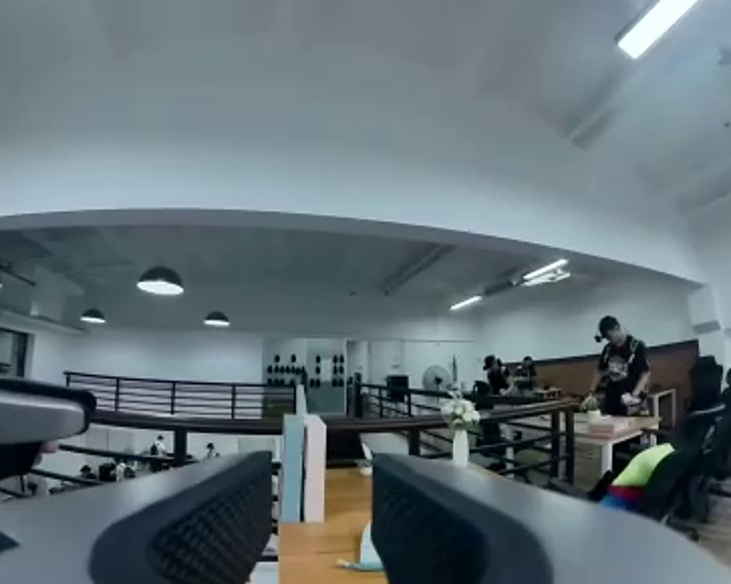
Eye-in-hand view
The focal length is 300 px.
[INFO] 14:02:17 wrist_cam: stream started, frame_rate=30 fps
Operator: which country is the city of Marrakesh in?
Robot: Morocco
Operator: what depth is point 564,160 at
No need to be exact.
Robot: about 2.6m
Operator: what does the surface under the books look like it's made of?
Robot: It looks like wood, or a wood-effect finish.
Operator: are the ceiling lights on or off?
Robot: The ceiling lights are on.
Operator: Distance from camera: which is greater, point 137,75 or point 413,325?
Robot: point 413,325
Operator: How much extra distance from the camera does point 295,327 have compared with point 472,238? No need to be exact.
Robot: about 4.2m
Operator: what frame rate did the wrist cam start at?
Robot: 30 fps
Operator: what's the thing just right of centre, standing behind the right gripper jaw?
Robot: It's a white vase holding pale flowers.
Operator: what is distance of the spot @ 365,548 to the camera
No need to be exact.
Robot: about 0.6m
